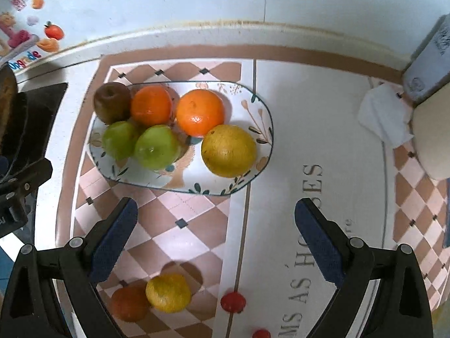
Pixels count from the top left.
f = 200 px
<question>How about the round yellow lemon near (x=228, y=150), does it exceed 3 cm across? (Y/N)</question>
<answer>Y</answer>
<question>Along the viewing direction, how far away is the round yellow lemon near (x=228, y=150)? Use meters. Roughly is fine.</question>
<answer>0.21 m</answer>
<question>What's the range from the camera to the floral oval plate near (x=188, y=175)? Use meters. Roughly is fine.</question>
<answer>0.26 m</answer>
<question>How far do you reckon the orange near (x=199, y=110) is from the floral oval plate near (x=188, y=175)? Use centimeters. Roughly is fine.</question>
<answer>9 cm</answer>
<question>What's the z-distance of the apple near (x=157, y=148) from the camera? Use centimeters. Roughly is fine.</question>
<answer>23 cm</answer>
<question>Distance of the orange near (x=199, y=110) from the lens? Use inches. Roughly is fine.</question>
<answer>9 in</answer>
